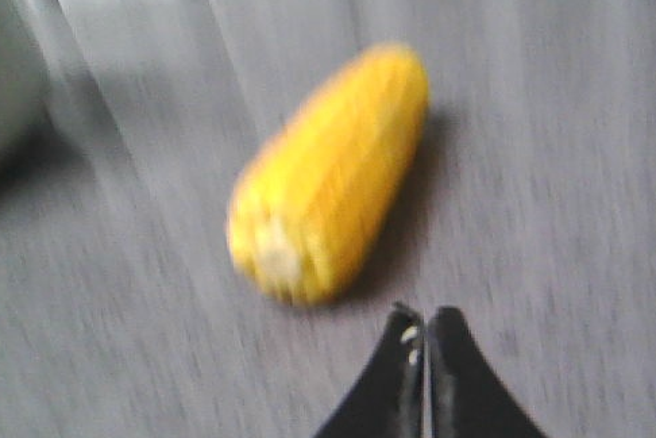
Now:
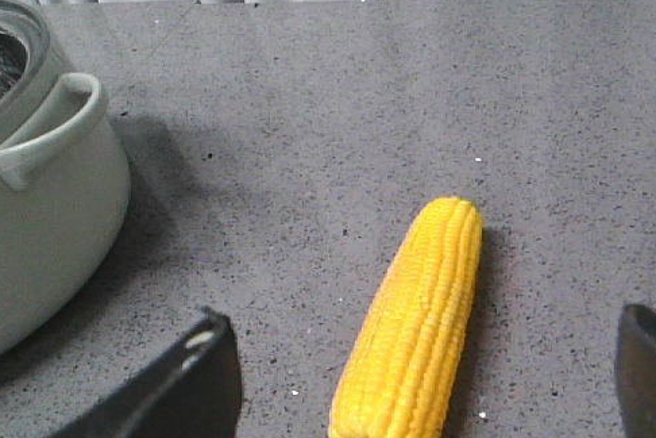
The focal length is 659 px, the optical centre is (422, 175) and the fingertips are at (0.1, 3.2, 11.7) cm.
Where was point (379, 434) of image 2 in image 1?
[285, 210]
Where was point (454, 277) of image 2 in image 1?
[391, 99]
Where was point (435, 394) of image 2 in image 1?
[362, 192]
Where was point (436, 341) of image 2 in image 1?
[366, 146]
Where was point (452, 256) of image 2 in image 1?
[392, 88]
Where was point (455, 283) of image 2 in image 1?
[392, 104]
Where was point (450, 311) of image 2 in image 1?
[384, 125]
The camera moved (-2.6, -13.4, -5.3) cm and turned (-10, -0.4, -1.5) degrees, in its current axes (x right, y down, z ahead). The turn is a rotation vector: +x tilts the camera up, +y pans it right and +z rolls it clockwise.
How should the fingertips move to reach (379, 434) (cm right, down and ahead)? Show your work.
Match in image 1: (285, 210)
Lens distortion: small
Corrected for the turn = (285, 210) rotated by (10, 0.4, 1.5) degrees = (290, 91)
Shift in y = 91 − 434 = -343 px
Pixels from centre = 91 − 175 = -84 px
Depth = (focal length × move down − pixels from centre × move ahead) / shift = (659 × (-13.4) − (-84) × (-5.3)) / (-343) = (-8830.6 − 445.2) / (-343) = -9275.8 / (-343) = 27.0 cm
Right of the camera = (x − centre x) × depth / focal length = (379 − 422) × 27.0 / 659 = -1.8 cm
Down from the camera = (y − centre y) × depth / focal length = (434 − 175) × 27.0 / 659 = 10.6 cm
Offset = (right, down, depth) − fingertips = (-1.8, 10.6, 27.0) − (0.1, 3.2, 11.7) = (-1.9, 7.4, 15.3) cm
If I closed now, would that point be between the fingertips? no
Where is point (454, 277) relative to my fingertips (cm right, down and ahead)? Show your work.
Match in image 1: (391, 99)
Lens distortion: small
Corrected for the turn = (391, 99) rotated by (10, 0.4, 1.5) degrees = (398, -22)
Shift in y = -22 − 277 = -299 px
Pixels from centre = -22 − 175 = -197 px
Depth = (focal length × move down − pixels from centre × move ahead) / shift = (659 × (-13.4) − (-197) × (-5.3)) / (-299) = (-8830.6 − 1044.1) / (-299) = -9874.7 / (-299) = 33.0 cm
Right of the camera = (x − centre x) × depth / focal length = (454 − 422) × 33.0 / 659 = 1.6 cm
Down from the camera = (y − centre y) × depth / focal length = (277 − 175) × 33.0 / 659 = 5.1 cm
Offset = (right, down, depth) − fingertips = (1.6, 5.1, 33.0) − (0.1, 3.2, 11.7) = (1.5, 1.9, 21.3) cm
If I closed now, would that point be between the fingertips? no
